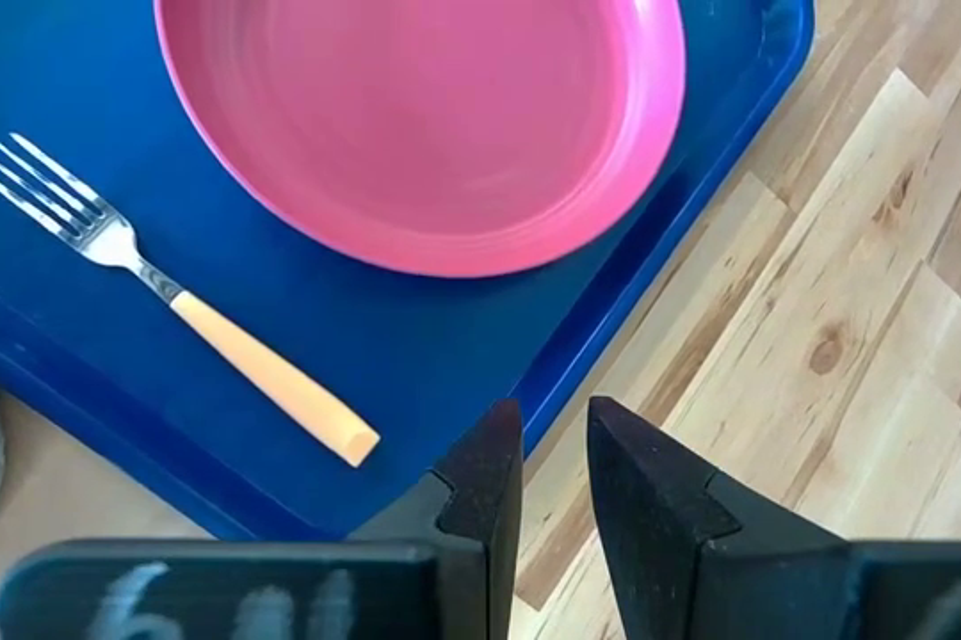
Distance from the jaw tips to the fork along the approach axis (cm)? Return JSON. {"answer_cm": 15.8}
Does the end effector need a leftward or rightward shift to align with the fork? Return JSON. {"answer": "left"}
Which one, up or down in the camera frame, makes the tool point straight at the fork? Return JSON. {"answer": "up"}
